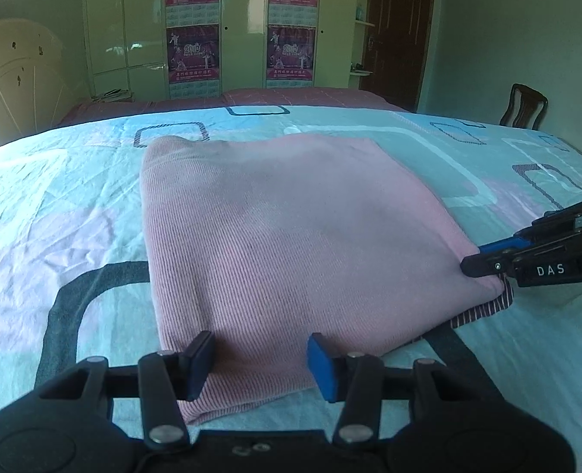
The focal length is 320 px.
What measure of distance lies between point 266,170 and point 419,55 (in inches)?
144.41

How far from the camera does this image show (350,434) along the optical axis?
0.06 metres

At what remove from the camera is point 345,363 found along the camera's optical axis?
103 mm

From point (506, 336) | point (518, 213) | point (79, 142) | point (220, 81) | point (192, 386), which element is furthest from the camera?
point (220, 81)

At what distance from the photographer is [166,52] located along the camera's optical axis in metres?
1.96

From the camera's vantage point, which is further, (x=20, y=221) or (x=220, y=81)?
(x=220, y=81)

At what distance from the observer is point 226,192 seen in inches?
8.75

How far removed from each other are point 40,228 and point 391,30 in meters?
3.55

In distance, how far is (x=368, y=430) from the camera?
0.193 ft

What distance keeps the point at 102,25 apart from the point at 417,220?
2514mm

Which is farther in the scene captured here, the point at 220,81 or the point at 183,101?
the point at 220,81

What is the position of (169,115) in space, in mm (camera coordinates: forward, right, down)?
(516, -209, -219)

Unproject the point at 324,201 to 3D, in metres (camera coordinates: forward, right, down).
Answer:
(0.244, 0.025, -0.027)

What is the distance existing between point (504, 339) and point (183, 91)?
250.8 centimetres

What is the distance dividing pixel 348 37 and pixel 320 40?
0.820ft

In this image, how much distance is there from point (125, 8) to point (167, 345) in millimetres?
2515

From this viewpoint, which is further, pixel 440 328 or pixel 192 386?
pixel 440 328

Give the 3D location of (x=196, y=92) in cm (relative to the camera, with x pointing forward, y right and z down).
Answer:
(221.7, -69.4, -112.0)

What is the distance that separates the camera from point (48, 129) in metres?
1.15

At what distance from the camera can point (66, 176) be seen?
310 mm

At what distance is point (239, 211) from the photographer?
0.676ft

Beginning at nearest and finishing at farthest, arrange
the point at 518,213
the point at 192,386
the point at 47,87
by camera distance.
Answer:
the point at 192,386, the point at 518,213, the point at 47,87

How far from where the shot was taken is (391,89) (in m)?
3.15
